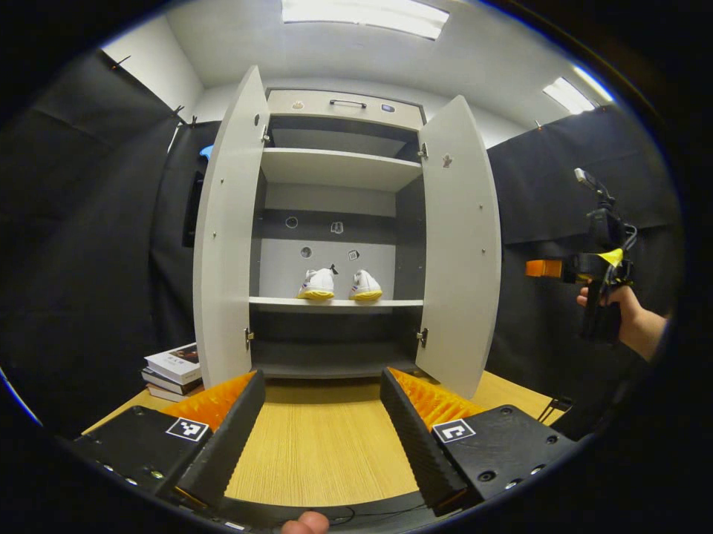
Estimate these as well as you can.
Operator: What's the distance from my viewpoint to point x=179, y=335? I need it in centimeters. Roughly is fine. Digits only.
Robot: 76
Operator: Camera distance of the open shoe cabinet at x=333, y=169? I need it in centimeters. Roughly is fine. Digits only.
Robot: 64
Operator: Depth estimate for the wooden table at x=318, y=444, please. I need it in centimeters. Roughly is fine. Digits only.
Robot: 35
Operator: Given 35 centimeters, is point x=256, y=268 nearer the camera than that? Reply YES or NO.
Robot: NO
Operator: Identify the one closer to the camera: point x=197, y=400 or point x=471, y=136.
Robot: point x=197, y=400
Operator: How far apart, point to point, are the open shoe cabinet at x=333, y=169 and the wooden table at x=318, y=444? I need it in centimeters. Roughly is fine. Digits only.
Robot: 79
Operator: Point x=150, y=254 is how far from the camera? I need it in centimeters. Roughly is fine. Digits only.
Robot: 70
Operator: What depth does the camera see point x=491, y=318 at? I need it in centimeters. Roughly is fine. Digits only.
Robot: 36
